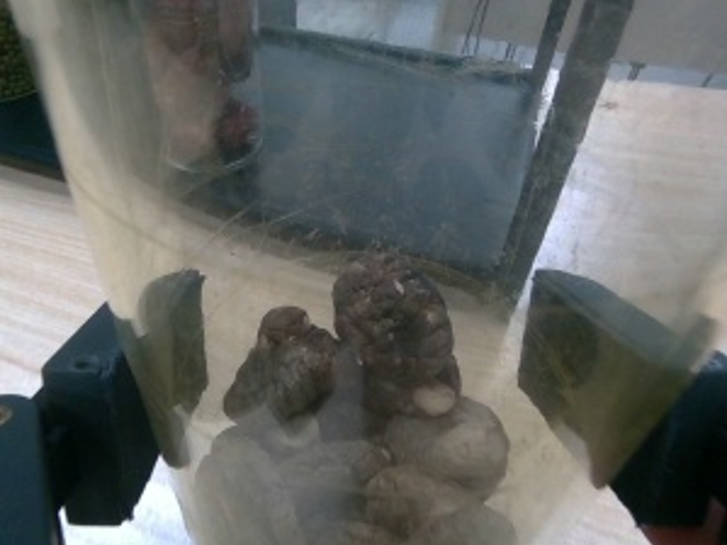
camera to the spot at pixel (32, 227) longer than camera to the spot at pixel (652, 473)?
yes
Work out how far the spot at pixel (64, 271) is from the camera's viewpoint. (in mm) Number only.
189
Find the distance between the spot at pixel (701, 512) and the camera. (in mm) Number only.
74
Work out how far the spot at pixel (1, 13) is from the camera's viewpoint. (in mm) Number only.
249
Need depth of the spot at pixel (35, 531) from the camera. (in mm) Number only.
45
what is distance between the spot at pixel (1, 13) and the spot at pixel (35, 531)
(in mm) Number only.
298
